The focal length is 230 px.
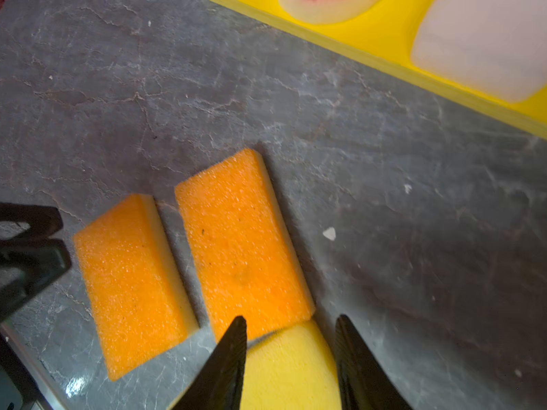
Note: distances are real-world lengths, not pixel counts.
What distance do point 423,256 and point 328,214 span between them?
0.218 feet

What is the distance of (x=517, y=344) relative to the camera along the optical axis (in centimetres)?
12.6

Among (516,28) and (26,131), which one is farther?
(26,131)

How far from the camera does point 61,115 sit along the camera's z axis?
0.865 feet

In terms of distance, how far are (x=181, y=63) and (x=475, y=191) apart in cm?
25.8

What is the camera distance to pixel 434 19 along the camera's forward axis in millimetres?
123

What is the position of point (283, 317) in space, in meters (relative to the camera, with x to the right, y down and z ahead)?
(0.007, 0.068, 0.150)

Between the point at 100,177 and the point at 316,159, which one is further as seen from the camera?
the point at 100,177

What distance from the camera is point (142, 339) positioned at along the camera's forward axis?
0.18m

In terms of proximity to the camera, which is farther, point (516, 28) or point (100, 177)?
point (100, 177)

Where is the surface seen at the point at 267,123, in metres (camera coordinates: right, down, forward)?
(-0.004, -0.063, 0.188)

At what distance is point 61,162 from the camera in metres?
0.26

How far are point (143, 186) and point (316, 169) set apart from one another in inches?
6.26

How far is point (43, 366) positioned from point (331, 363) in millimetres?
270

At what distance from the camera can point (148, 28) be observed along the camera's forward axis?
0.24 metres

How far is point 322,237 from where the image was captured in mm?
167

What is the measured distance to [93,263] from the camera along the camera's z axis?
20.1 cm

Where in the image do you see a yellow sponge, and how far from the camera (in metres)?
(289, 369), 0.139 metres
